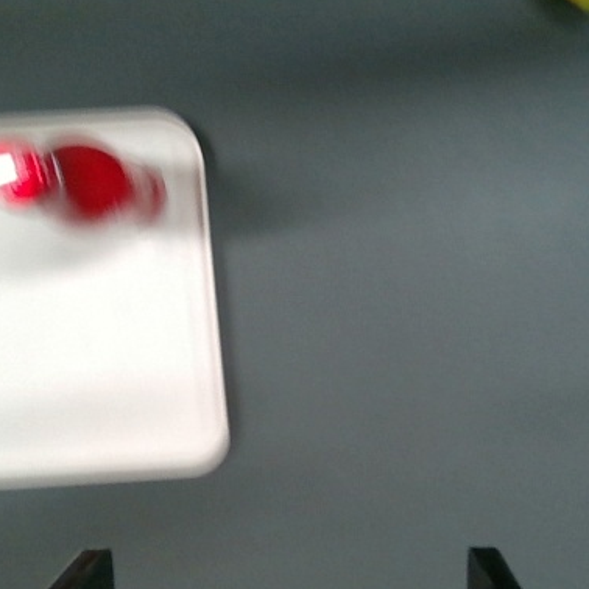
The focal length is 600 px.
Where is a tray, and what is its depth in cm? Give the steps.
Position in the image: (49, 370)
Edges: (7, 118), (24, 488)
Size in the image = sqrt((24 - 7)^2 + (488 - 118)^2) = 370 px
Actual size: about 27.7 cm
Distance = focal length * actual size / size in the image = 600 * 27.7 / 370 = 44.9 cm
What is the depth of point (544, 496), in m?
0.495
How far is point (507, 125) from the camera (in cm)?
44.1
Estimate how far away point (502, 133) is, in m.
0.442
